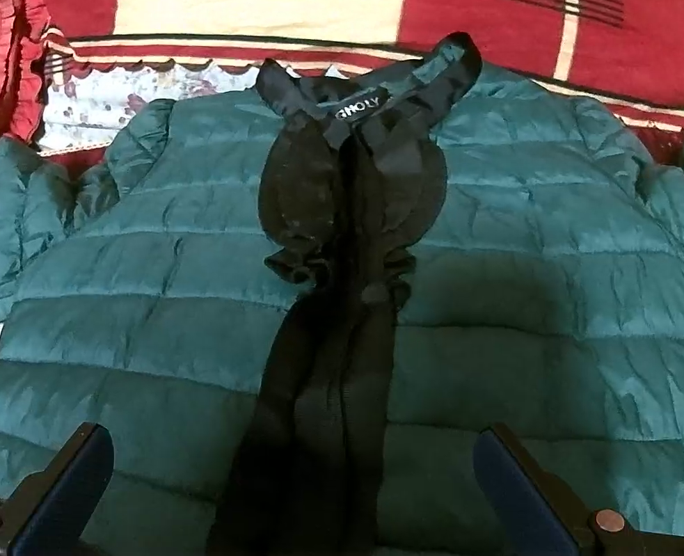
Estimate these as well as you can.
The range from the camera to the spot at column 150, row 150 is 31.9 cm.
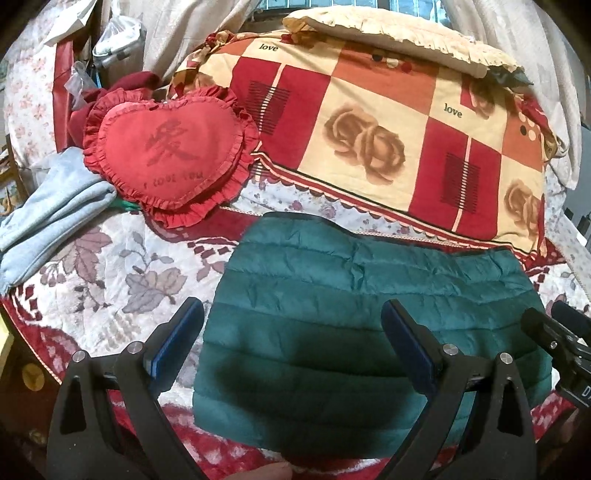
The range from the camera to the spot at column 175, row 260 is 40.6 cm.
